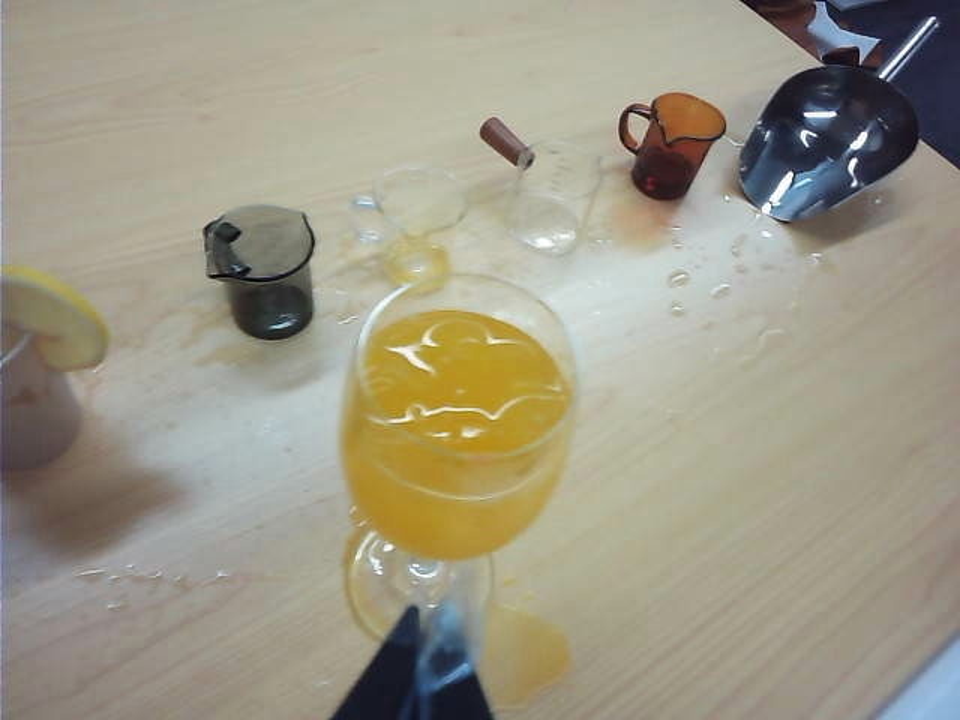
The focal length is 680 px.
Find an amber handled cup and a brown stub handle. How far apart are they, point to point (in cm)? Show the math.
Amber handled cup: pixel (684, 126), depth ~ 53.5 cm
Brown stub handle: pixel (498, 135), depth ~ 50.1 cm
Offset across the image ~ 14.7 cm
Depth offset = 53.5 - 50.1 = 3.4 cm
Straight-line distance = sqrt(offset across the image**2 + depth offset**2) = sqrt(14.7**2 + 3.4**2) = 15.1 cm
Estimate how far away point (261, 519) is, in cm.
36.0
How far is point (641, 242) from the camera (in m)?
0.523
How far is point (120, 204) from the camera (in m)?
0.466
